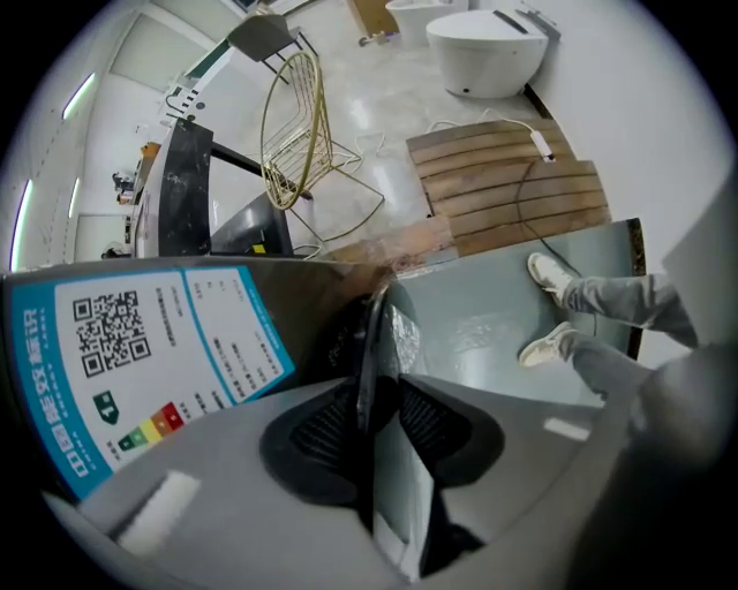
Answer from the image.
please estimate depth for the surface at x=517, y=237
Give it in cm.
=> 58 cm
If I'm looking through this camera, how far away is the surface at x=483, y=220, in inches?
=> 24 in
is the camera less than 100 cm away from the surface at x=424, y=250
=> Yep
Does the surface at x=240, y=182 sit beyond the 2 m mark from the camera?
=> Nope
